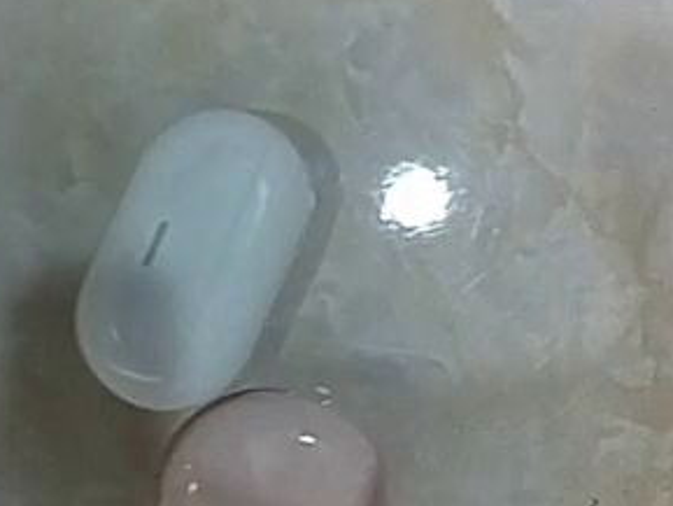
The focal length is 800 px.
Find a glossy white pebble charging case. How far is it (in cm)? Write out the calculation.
Pixel: (199, 248)
Endpoints: (130, 399), (258, 117)
Apparent span = sqrt((258 - 130)^2 + (399 - 117)^2) = 310 px
Physical span ≈ 6.5 cm
Depth = focal length * physical span / apparent span = 800 * 6.5 / 310 = 16.8 cm
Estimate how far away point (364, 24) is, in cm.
18.9
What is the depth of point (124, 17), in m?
0.192
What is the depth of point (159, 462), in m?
0.177
